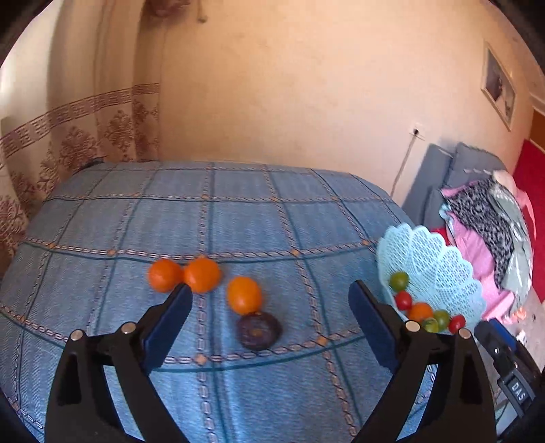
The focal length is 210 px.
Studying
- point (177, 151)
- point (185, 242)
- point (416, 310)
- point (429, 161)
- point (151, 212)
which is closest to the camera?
point (416, 310)

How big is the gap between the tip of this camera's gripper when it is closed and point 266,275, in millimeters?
121

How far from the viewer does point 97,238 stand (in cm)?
22.2

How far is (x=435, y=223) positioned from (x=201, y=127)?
157.9 centimetres

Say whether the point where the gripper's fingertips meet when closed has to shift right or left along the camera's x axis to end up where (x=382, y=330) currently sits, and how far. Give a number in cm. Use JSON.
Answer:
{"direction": "right", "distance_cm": 4.6}

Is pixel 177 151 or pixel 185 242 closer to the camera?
pixel 185 242

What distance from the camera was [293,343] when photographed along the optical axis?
0.617 ft

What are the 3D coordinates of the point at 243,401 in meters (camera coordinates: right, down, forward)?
(-0.023, 0.154, 0.134)

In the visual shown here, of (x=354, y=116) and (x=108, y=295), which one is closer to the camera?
(x=108, y=295)

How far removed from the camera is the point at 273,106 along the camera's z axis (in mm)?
902

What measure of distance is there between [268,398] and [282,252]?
185mm

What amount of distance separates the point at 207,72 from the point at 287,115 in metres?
0.452

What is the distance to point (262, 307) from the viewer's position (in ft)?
0.703

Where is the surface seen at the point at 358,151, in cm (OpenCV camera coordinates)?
(52.2, -43.9, 110.4)

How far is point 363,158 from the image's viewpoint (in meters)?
1.140

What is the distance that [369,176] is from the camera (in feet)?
4.011

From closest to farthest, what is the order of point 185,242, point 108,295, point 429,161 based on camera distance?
point 108,295 → point 185,242 → point 429,161

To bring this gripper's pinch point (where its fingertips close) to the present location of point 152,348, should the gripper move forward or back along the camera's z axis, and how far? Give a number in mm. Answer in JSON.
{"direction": "back", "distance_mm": 72}

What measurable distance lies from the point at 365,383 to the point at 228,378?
139 millimetres

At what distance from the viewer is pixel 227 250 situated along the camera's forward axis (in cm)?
26.5

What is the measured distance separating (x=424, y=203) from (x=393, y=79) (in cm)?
87.5

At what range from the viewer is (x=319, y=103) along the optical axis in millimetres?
911

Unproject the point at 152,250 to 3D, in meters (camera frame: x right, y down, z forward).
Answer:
(-0.150, 0.032, 0.236)

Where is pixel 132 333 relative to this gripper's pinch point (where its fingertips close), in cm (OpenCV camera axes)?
(-5.1, 0.5, -7.2)

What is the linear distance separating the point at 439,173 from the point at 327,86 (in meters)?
1.017

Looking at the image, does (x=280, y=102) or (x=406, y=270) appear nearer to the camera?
(x=406, y=270)

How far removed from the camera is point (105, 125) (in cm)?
45.3
